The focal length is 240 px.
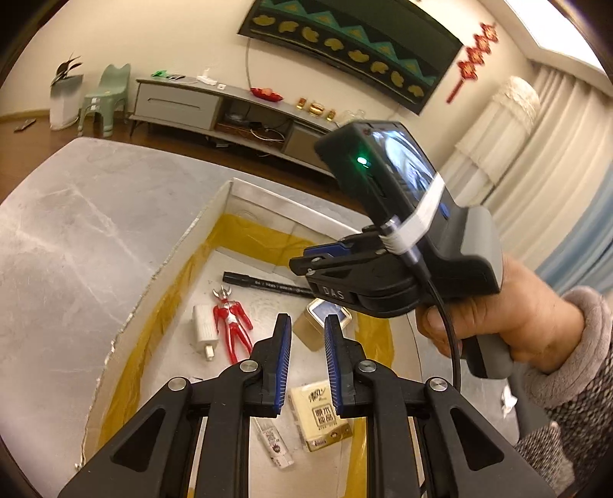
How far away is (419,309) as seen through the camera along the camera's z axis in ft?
0.405

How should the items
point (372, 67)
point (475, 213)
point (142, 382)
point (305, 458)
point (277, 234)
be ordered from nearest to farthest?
point (475, 213) < point (142, 382) < point (305, 458) < point (277, 234) < point (372, 67)

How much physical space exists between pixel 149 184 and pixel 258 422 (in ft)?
1.356

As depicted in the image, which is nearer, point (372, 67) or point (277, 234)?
point (277, 234)

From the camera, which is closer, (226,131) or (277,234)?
(277,234)

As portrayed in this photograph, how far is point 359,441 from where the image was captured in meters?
0.190

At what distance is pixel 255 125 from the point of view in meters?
1.371

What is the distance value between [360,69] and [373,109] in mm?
362

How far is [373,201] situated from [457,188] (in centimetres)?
187.6

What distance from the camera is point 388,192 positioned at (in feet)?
0.331

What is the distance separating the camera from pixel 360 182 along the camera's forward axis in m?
0.108

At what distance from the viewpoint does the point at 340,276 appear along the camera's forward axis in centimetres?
15.1

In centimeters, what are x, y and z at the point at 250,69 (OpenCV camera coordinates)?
(-38.1, -130.1, 118.1)

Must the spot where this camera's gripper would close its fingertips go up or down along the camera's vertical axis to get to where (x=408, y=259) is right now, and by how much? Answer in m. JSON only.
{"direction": "up", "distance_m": 0.035}

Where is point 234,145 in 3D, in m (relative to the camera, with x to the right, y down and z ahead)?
(-0.514, -0.820, 1.488)

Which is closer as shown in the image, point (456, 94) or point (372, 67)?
point (372, 67)

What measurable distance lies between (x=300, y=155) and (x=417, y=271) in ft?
4.727

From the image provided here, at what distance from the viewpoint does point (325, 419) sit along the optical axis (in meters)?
0.201

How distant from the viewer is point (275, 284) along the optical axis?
309mm

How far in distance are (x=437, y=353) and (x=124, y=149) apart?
2.611 ft

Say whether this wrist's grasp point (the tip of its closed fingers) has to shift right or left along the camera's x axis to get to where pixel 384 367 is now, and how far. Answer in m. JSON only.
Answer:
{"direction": "right", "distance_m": 0.029}

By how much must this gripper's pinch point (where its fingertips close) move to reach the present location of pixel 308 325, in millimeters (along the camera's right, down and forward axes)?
(3, 41, 135)

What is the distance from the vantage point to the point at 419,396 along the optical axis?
0.065 metres

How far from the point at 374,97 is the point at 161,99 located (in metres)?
1.464

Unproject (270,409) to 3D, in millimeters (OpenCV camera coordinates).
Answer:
(-12, 49, 66)

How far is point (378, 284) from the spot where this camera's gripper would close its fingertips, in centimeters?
4.6

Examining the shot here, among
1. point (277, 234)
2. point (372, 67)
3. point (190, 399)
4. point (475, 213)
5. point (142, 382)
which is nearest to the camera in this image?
point (190, 399)
